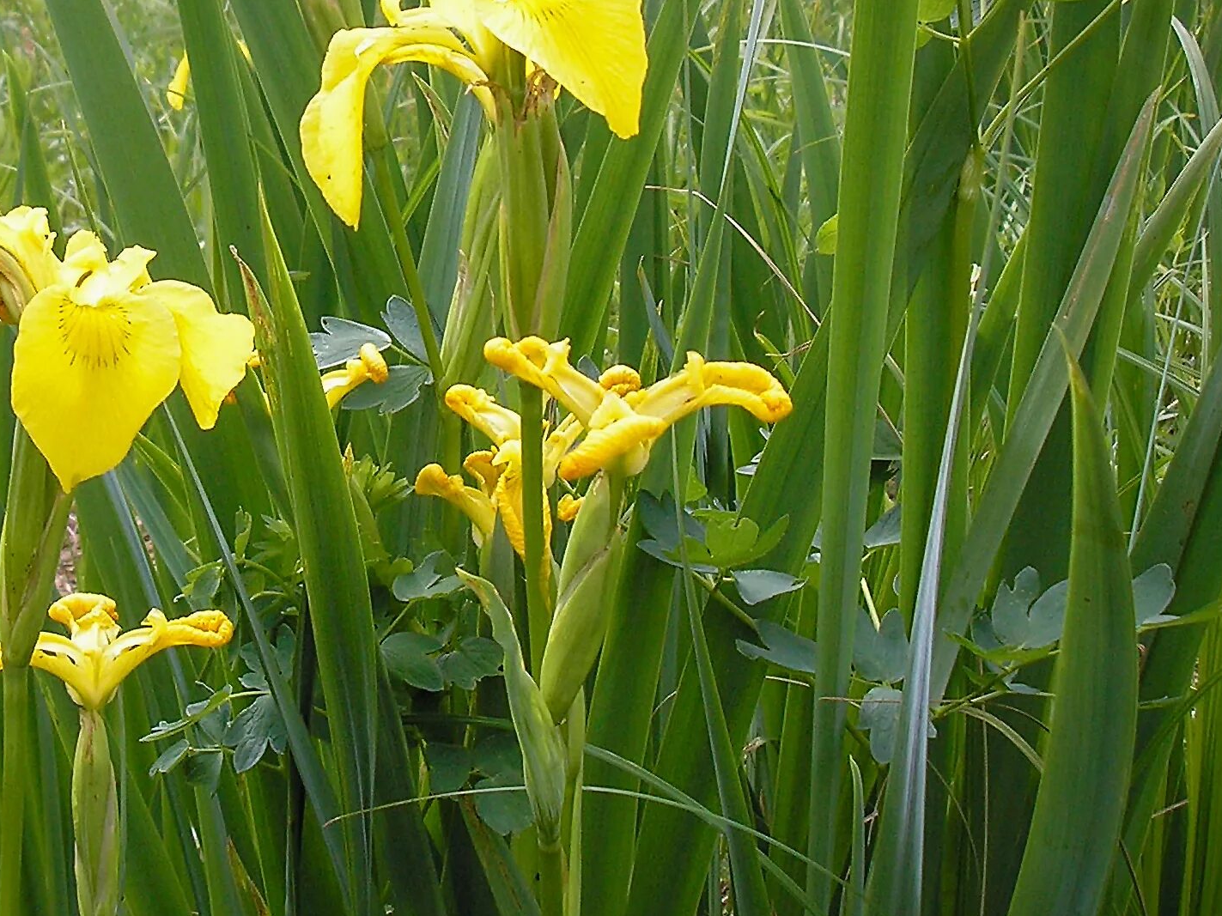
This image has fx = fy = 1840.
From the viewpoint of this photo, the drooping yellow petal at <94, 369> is 11 in away.
